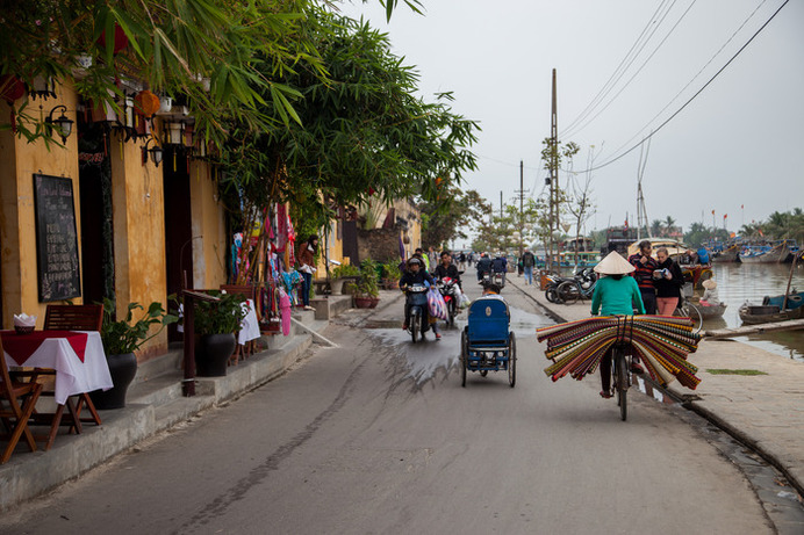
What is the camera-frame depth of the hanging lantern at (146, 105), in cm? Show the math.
Opposite edges: (146, 90), (146, 118)
Physical size across the view ~ 31.9 cm
Apparent size = 118 - 90 = 28 px
Focal length ~ 750 px
Depth = focal length * physical size / apparent size = 750 * 31.9 / 28 = 854.5 cm
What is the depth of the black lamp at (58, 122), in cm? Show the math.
Opposite edges: (65, 106), (47, 132)
Physical size across the view ~ 33.1 cm
Apparent size = sqrt((65 - 47)**2 + (132 - 106)**2) = 32 px
Depth = focal length * physical size / apparent size = 750 * 33.1 / 32 = 775.8 cm
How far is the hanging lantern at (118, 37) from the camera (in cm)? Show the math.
Opposite edges: (99, 45), (123, 30)
Physical size across the view ~ 19.8 cm
Apparent size = sqrt((123 - 99)**2 + (45 - 30)**2) = 28 px
Depth = focal length * physical size / apparent size = 750 * 19.8 / 28 = 530.4 cm
